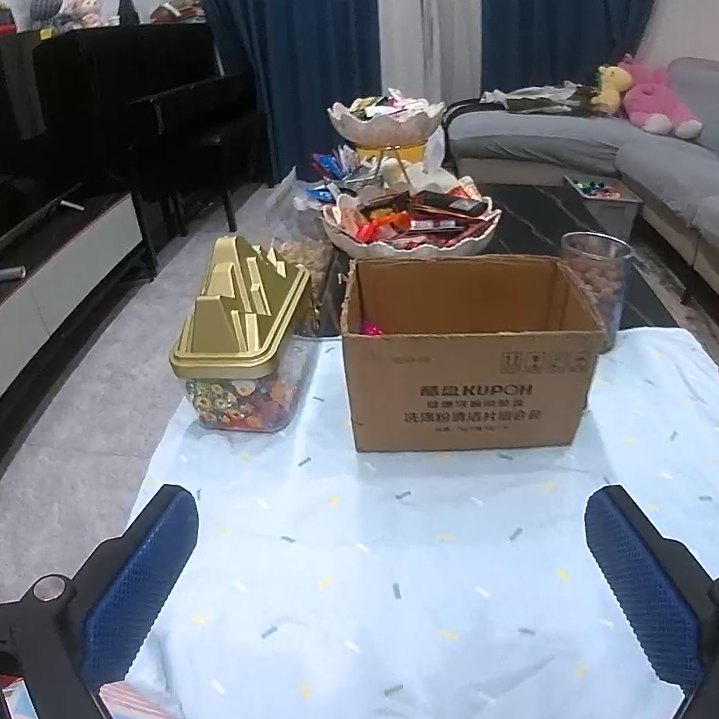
(1) With one ping from a sonar on the camera, would it pick up the echo off the gold lid after the one off the black piano?
[1] yes
[2] no
Solution: [2] no
(2) If the gold lid were picked up and set down right beside the black piano, would it have moved mostly toward the camera or away from the camera?
[1] toward the camera
[2] away from the camera
Solution: [2] away from the camera
(3) Measuring distance in pixels from the image's bottom edge, which of the gold lid or the black piano is closer?
[1] the gold lid
[2] the black piano
Solution: [1] the gold lid
(4) To push the black piano off the nearer of the photo's left and right edges, which side of it do I poke, left or right?
[1] left
[2] right
Solution: [2] right
